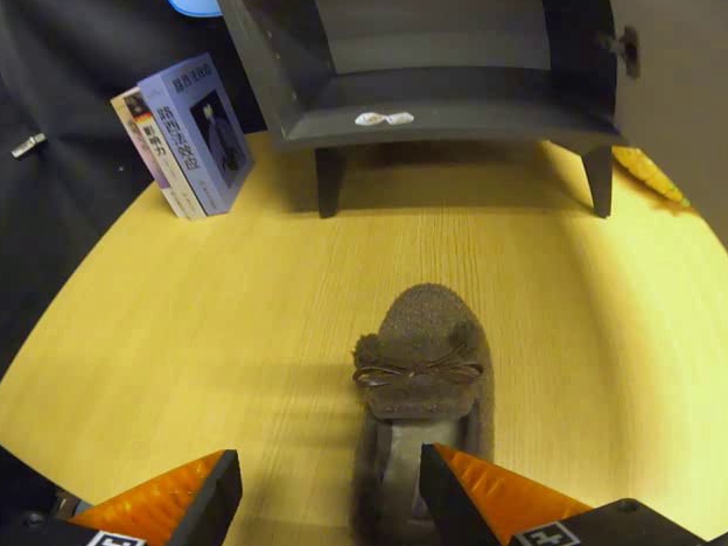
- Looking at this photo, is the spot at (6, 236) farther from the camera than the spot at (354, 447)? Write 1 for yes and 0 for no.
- 1
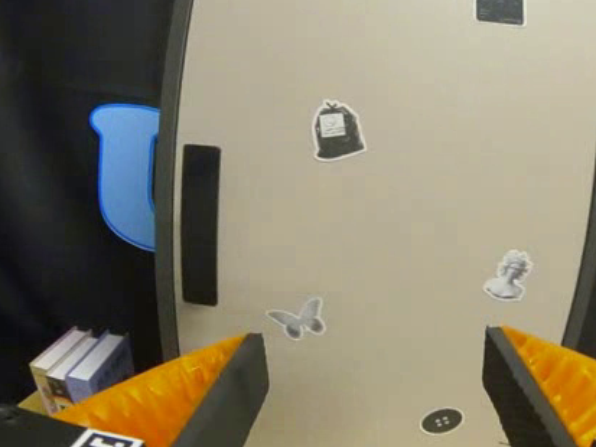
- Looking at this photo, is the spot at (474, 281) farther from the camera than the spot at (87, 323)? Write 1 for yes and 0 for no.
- 0
